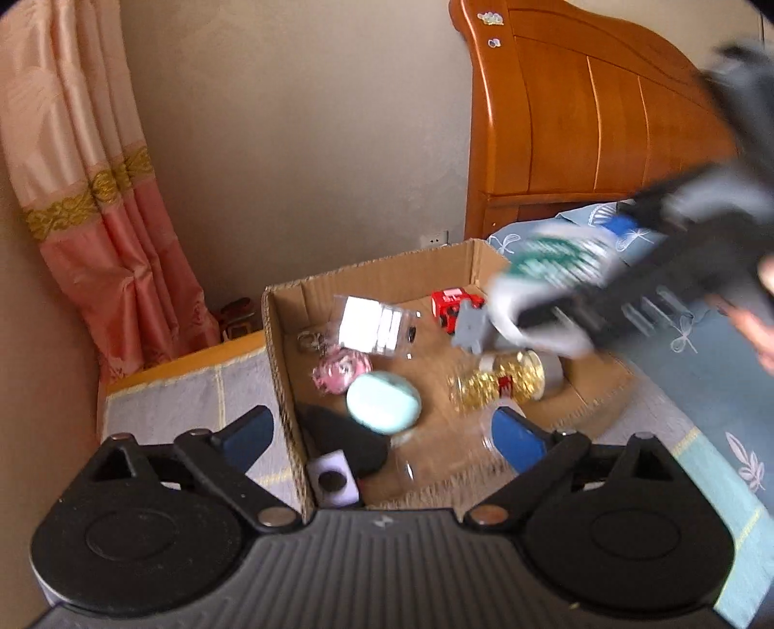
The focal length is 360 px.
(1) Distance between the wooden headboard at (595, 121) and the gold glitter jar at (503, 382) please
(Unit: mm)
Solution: 876 mm
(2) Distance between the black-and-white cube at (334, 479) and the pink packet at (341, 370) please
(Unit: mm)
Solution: 115 mm
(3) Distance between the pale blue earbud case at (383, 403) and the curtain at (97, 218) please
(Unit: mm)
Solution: 485 mm
